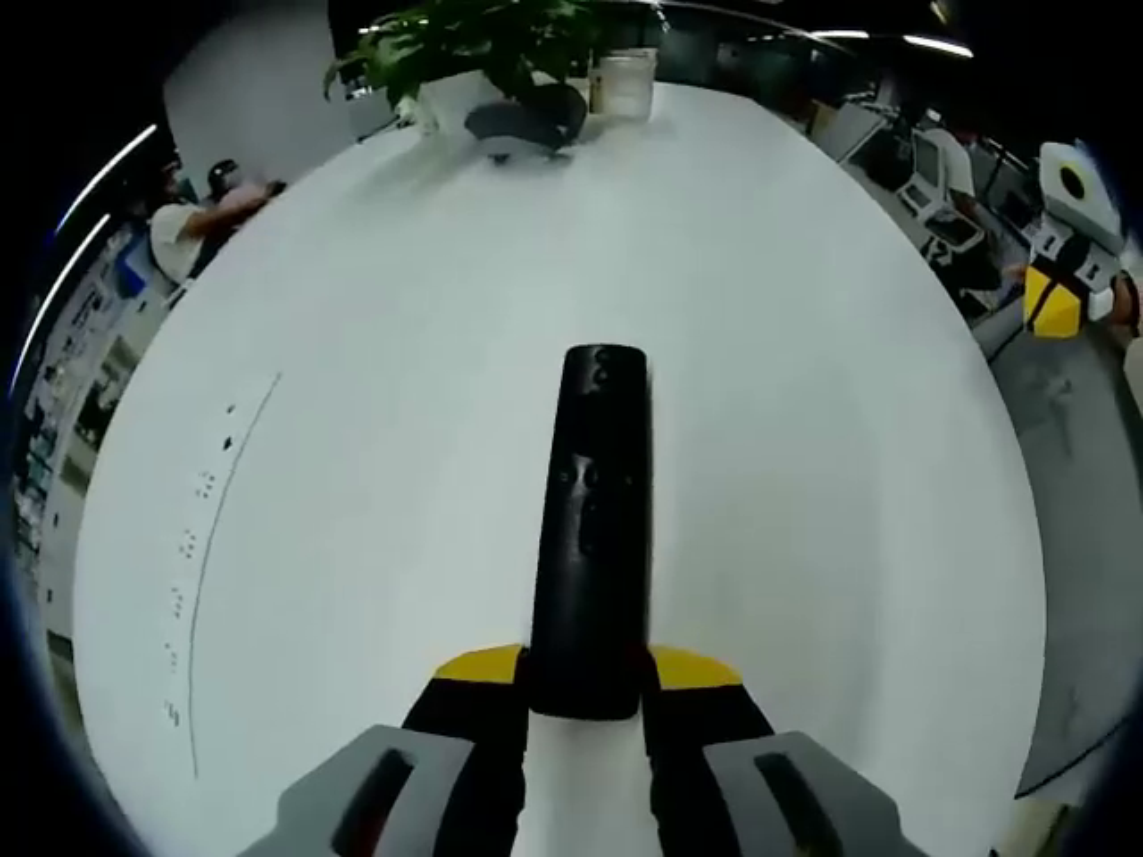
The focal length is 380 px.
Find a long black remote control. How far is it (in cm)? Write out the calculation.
Location: (588, 516)
Edge pixels: (541, 526), (651, 538)
Size in the image = √((651 − 541)² + (538 − 526)²) = 111 px
Actual size ≈ 3.9 cm
Depth = focal length × actual size / size in the image = 380 × 3.9 / 111 = 13.4 cm
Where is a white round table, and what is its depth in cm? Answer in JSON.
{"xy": [856, 395], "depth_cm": 17.7}
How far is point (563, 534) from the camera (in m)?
0.123
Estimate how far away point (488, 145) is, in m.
0.291
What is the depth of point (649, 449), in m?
0.165
